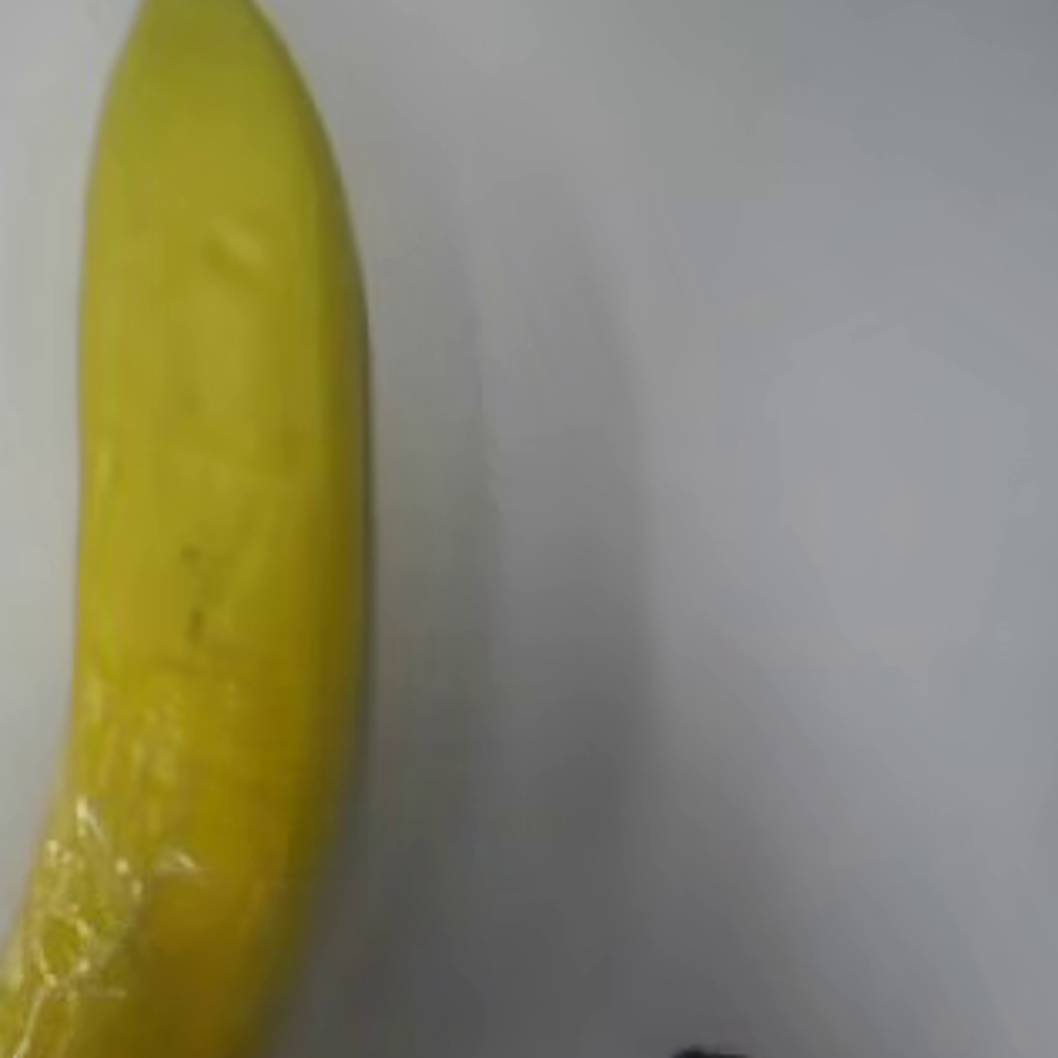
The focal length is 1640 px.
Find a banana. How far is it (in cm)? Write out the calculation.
Location: (148, 955)
Edge pixels: (75, 659), (360, 701)
Size in the image = √((360 - 75)² + (701 - 659)²) = 288 px
Actual size ≈ 3.5 cm
Depth = focal length · actual size / size in the image = 1640 · 3.5 / 288 = 19.9 cm
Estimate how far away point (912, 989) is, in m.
0.23
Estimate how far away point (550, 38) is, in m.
0.21
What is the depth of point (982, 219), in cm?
21.6
